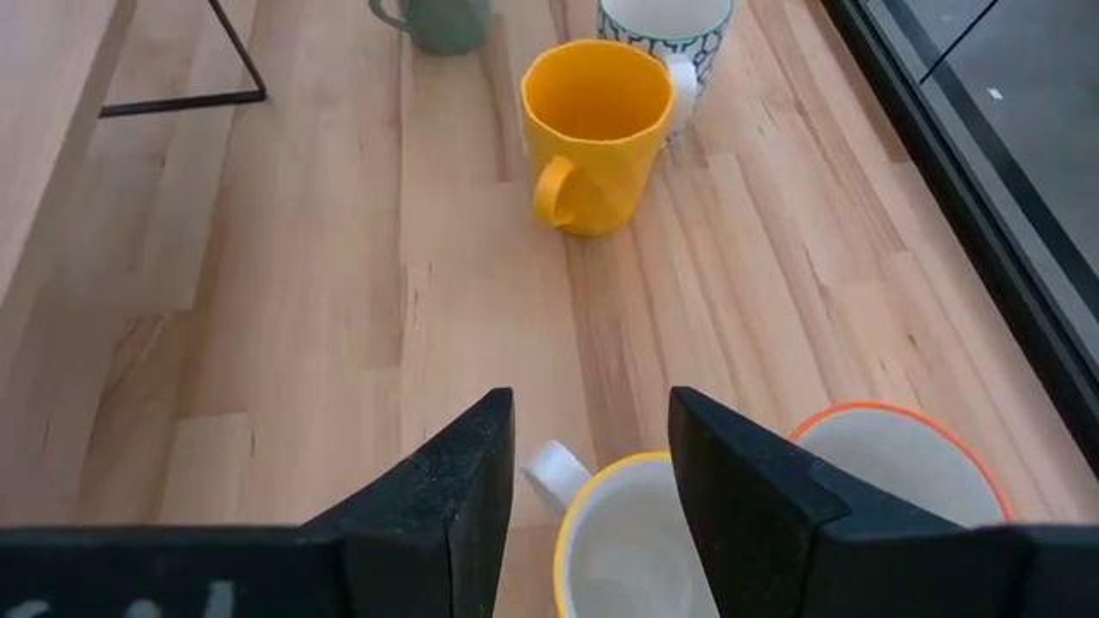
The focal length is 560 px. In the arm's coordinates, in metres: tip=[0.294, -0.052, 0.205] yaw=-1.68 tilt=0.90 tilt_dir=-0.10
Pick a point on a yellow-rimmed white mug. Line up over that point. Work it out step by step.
Yellow-rimmed white mug: pixel (627, 541)
Where the gripper would land: (584, 517)
Error right in the image ≈ 0.020 m
Error up in the image ≈ -0.003 m
Image right, in the arm's axes = (cos(yaw), sin(yaw)) = (cos(-1.68), sin(-1.68)) = (-0.109, -0.994)
Image up, in the arm's axes = (-sin(yaw), cos(yaw)) = (0.994, -0.109)
Move = error right · image right + error up · image up = 0.020 · (-0.109, -0.994) + (-0.003) · (0.994, -0.109) = (-0.005, -0.020) m
Target = tip + move = (0.294, -0.052) + (-0.005, -0.020) = (0.289, -0.072) m
Length of the move = √((-0.005)² + (-0.020)²) = 0.021 m
Already lined up (within 0.02 m)? 0.021 ≥ 0.02, so no
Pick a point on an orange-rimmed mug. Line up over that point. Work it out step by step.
Orange-rimmed mug: pixel (893, 464)
Where the gripper would land: (584, 517)
Error right in the image ≈ 0.129 m
Error up in the image ≈ 0.023 m
Image right, in the arm's axes = (cos(yaw), sin(yaw)) = (cos(-1.68), sin(-1.68)) = (-0.109, -0.994)
Image up, in the arm's axes = (-sin(yaw), cos(yaw)) = (0.994, -0.109)
Move = error right · image right + error up · image up = 0.129 · (-0.109, -0.994) + 0.023 · (0.994, -0.109) = (0.009, -0.131) m
Target = tip + move = (0.294, -0.052) + (0.009, -0.131) = (0.303, -0.183) m
Length of the move = √(0.009² + (-0.131)²) = 0.131 m
Already lined up (within 0.02 m)? 0.131 ≥ 0.02, so no
